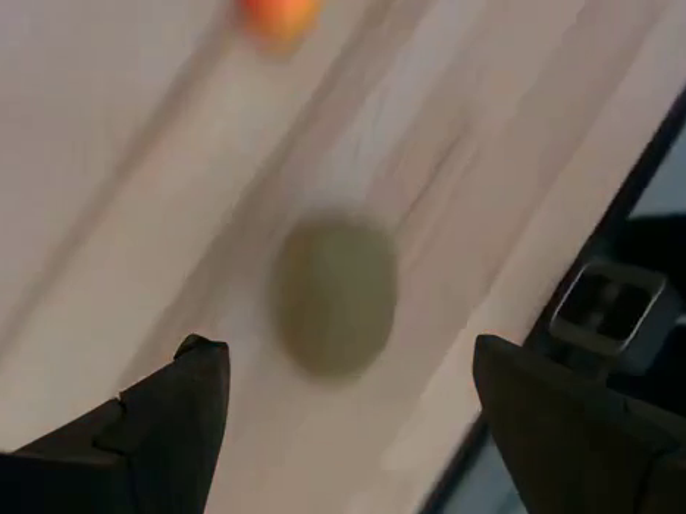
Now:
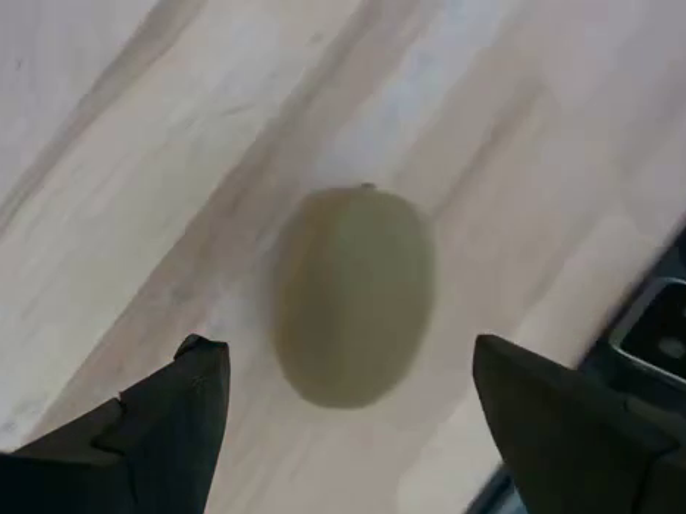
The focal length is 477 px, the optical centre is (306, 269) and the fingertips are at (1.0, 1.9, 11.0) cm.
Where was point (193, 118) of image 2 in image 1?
[204, 168]
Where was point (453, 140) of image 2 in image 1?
[407, 169]
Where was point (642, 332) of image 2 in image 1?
[571, 309]
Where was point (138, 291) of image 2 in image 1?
[175, 296]
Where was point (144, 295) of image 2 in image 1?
[177, 301]
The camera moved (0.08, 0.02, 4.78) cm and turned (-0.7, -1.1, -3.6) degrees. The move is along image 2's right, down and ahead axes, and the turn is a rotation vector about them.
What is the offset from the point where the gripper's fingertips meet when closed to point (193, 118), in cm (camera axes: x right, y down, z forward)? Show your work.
Match in image 1: (204, 168)
Lens distortion: small
Without the rotation = (204, 168) rotated by (0.7, 1.1, 3.6) degrees = (220, 156)
Shift in y = 156 - 118 = 38 px
Pixels from centre = 156 - 269 = -113 px
Depth = (focal length * move down - pixels from centre * move ahead) / shift = (477 * 0.02 - (-113) * 4.78) / 38 = (9.54 - (-540.14)) / 38 = 549.68 / 38 = 14.5 cm
Right of the camera = (x - centre x) * depth / focal length = (193 - 306) * 14.5 / 477 = -3.4 cm
Down from the camera = (y - centre y) * depth / focal length = (118 - 269) * 14.5 / 477 = -4.6 cm
From the fingertips = (right, down, depth) - fingertips = (-3.4, -4.6, 14.5) - (1.0, 1.9, 11.0) = (-4.4, -6.5, 3.5) cm
Would the fingertips close on that exact spot? no
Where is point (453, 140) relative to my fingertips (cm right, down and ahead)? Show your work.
Match in image 1: (407, 169)
Lens distortion: small
Without the rotation = (407, 169) rotated by (0.7, 1.1, 3.6) degrees = (423, 169)
Shift in x = 423 - 453 = -30 px
Pixels from centre = 423 - 306 = 117 px
Depth = (focal length * move right - pixels from centre * move ahead) / shift = (477 * 0.08 - 117 * 4.78) / (-30) = (38.16 - 559.26) / (-30) = -521.1 / (-30) = 17.4 cm
Right of the camera = (x - centre x) * depth / focal length = (453 - 306) * 17.4 / 477 = 5.4 cm
Down from the camera = (y - centre y) * depth / focal length = (140 - 269) * 17.4 / 477 = -4.7 cm
From the fingertips = (right, down, depth) - fingertips = (5.4, -4.7, 17.4) - (1.0, 1.9, 11.0) = (4.4, -6.6, 6.4) cm
Would the fingertips close on that exact spot? no
